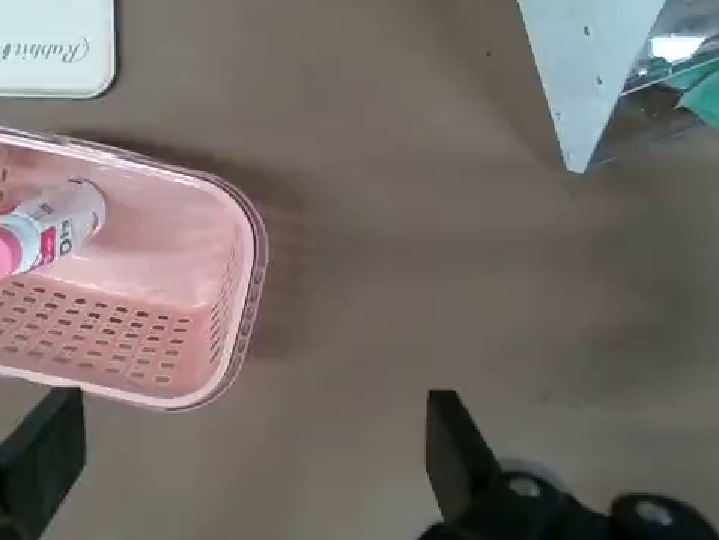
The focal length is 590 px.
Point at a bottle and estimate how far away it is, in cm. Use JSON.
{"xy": [32, 233], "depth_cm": 44.3}
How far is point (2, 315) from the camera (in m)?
0.541
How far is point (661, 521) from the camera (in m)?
0.087
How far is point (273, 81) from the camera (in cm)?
60.2
